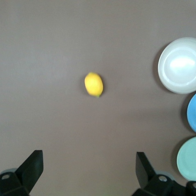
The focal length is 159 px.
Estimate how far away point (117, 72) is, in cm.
60.9
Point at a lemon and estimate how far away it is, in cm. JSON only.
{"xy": [93, 84], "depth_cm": 55.6}
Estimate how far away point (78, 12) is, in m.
0.58
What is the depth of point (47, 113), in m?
0.64
